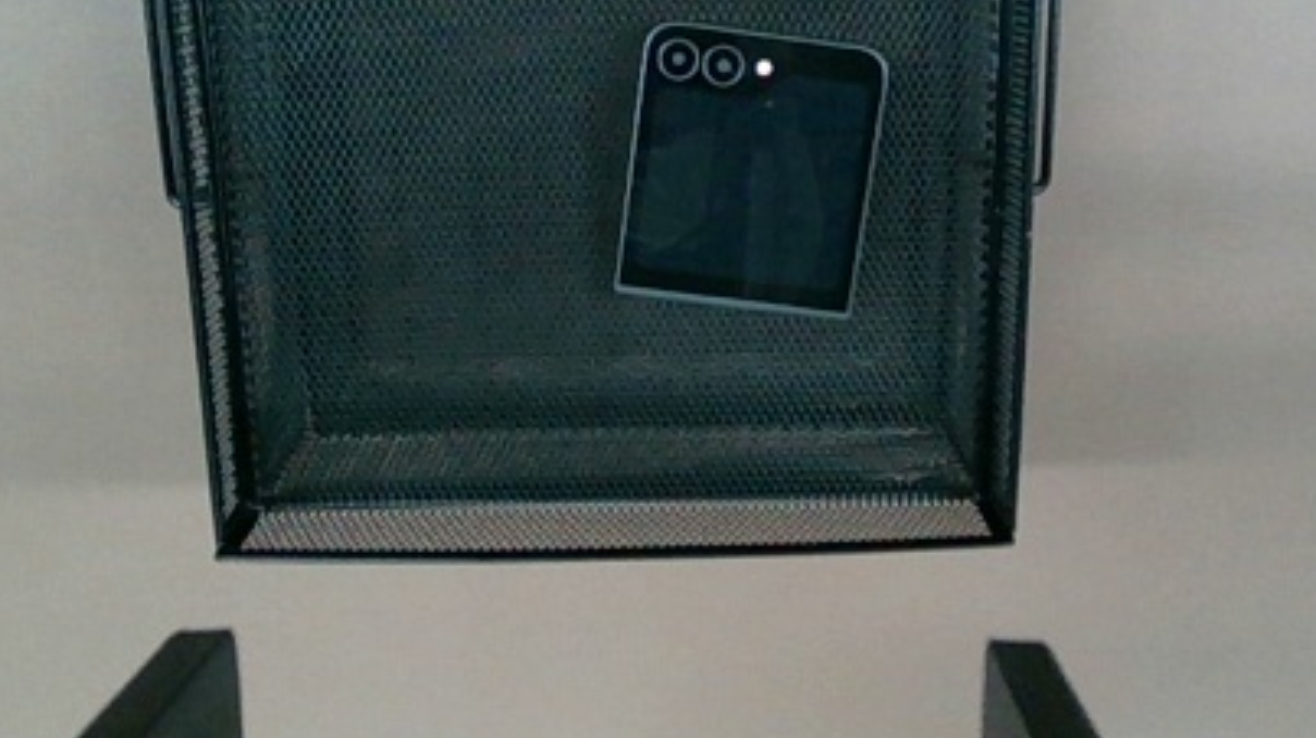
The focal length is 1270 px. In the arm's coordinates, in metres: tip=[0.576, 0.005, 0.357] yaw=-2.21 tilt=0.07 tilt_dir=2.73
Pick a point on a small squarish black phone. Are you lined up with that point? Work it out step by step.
Small squarish black phone: pixel (752, 122)
Where the gripper would land: (652, 276)
Error right in the image: about 0.030 m
Error up in the image: about 0.046 m
Image right, in the arm's axes = (cos(yaw), sin(yaw)) = (cos(-2.21), sin(-2.21)) = (-0.597, -0.803)
Image up, in the arm's axes = (-sin(yaw), cos(yaw)) = (0.803, -0.597)
Move = error right * image right + error up * image up = 0.030 * (-0.597, -0.803) + 0.046 * (0.803, -0.597) = (0.019, -0.052) m
Target = tip + move = (0.576, 0.005) + (0.019, -0.052) = (0.595, -0.047) m
Length of the move = sqrt(0.019^2 + (-0.052)^2) = 0.055 m
Lined up (within 0.02 m)? 0.055 >= 0.02, so no
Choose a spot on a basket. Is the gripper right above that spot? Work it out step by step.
Basket: pixel (390, 60)
Where the gripper would land: (652, 276)
Error right in the image: about -0.104 m
Error up in the image: about 0.057 m
Image right, in the arm's axes = (cos(yaw), sin(yaw)) = (cos(-2.21), sin(-2.21)) = (-0.597, -0.803)
Image up, in the arm's axes = (-sin(yaw), cos(yaw)) = (0.803, -0.597)
Move = error right * image right + error up * image up = -0.104 * (-0.597, -0.803) + 0.057 * (0.803, -0.597) = (0.108, 0.049) m
Target = tip + move = (0.576, 0.005) + (0.108, 0.049) = (0.684, 0.054) m
Length of the move = sqrt(0.108^2 + 0.049^2) = 0.119 m
Lined up (within 0.02 m)? 0.119 >= 0.02, so no
